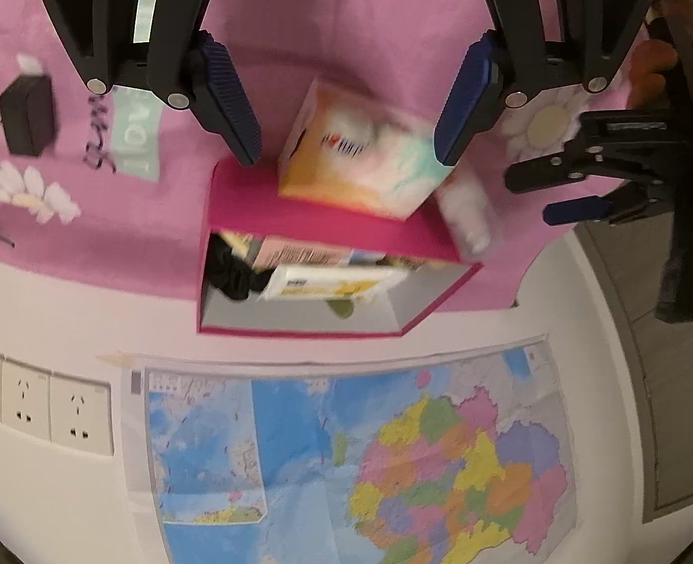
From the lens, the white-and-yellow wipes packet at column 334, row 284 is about 27.6 cm away.
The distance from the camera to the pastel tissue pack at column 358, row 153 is 19.9 cm.
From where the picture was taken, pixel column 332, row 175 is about 21.5 cm away.
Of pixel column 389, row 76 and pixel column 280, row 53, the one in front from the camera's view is pixel column 280, row 53.
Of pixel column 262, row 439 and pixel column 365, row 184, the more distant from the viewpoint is pixel column 262, row 439.
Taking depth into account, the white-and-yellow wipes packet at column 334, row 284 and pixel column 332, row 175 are 10.1 cm apart.
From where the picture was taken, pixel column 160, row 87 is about 5.6 cm away.
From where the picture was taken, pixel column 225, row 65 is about 6.4 cm away.
